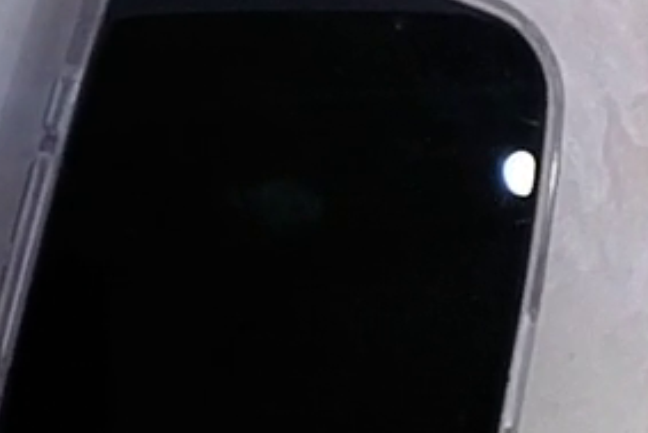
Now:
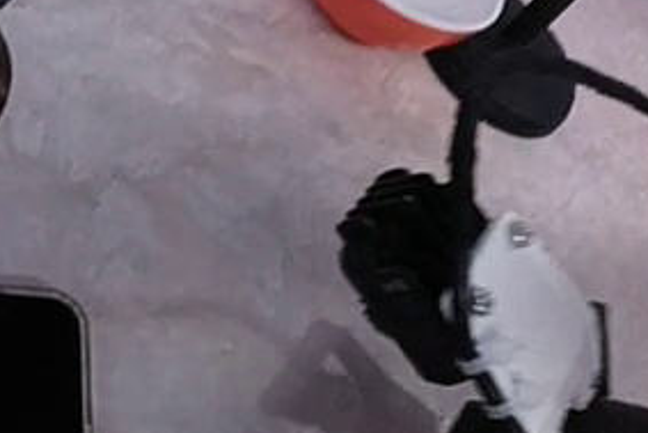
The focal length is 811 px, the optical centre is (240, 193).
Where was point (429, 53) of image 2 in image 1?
out of view
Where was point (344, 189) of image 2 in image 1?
out of view
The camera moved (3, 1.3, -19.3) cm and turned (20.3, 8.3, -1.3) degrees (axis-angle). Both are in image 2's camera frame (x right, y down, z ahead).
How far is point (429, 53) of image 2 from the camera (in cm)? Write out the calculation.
Same point in image 1: out of view, so can't triangulate
Depth ≈ 44.0 cm
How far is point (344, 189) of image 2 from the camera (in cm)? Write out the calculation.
Same point in image 1: out of view, so can't triangulate
Depth ≈ 37.0 cm
